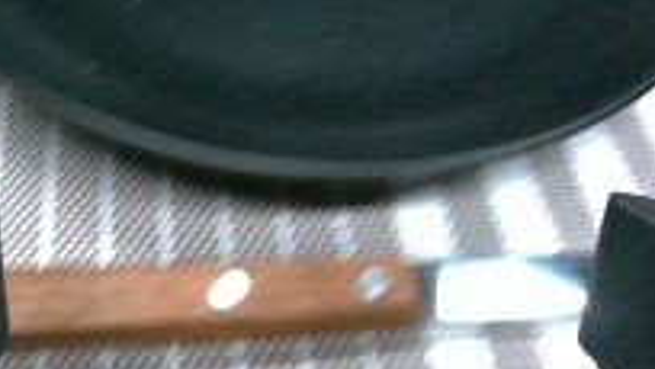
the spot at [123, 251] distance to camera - 14 centimetres
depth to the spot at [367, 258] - 15 centimetres
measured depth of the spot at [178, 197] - 15 centimetres
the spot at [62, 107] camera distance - 13 centimetres
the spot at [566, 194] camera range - 17 centimetres
